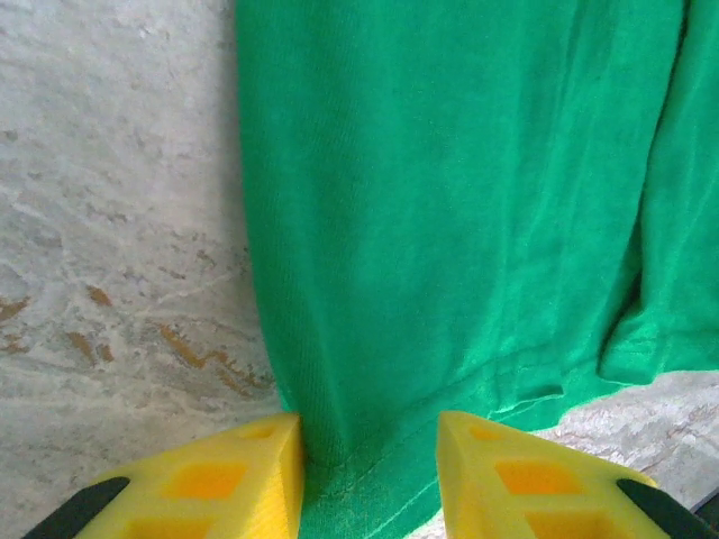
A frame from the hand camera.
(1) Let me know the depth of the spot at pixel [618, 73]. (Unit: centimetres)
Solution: around 12.8 centimetres
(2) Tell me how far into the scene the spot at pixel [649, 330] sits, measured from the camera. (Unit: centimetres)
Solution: around 16.7 centimetres
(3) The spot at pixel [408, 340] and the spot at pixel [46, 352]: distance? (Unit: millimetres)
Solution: around 73 millimetres
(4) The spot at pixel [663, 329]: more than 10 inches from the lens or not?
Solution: no
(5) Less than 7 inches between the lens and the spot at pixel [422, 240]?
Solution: yes
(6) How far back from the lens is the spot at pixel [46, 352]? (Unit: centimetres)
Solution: around 7.5 centimetres
